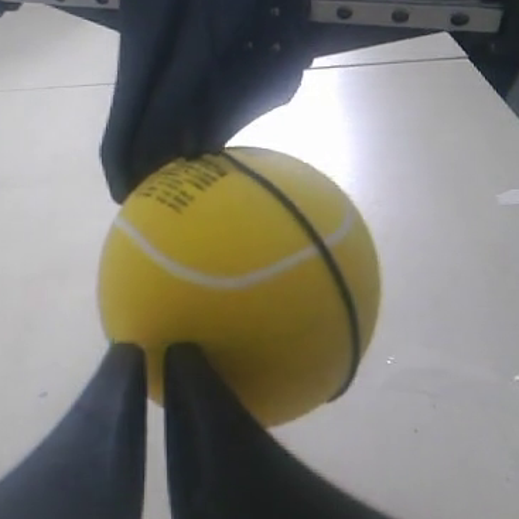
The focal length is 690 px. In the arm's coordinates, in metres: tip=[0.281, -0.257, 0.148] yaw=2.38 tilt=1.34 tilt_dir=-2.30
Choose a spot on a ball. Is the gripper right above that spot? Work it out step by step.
Ball: at (239, 286)
Where the gripper would land: below the picture
Gap right in the picture ~ 0.015 m
Gap up in the picture ~ 0.021 m
Picture right, in the arm's axes = (cos(yaw), sin(yaw)) = (cos(2.38), sin(2.38)) = (-0.724, 0.690)
Picture up, in the arm's axes = (-sin(yaw), cos(yaw)) = (-0.690, -0.724)
Move = gap right * picture right + gap up * picture up = 0.015 * (-0.724, 0.690) + 0.021 * (-0.690, -0.724) = (-0.025, -0.005) m
Target = tip + move = (0.281, -0.257) + (-0.025, -0.005) = (0.256, -0.262) m
Distance to move = sqrt((-0.025)**2 + (-0.005)**2) = 0.025 m
Lined up (within 0.02 m)? 0.025 >= 0.02, so no
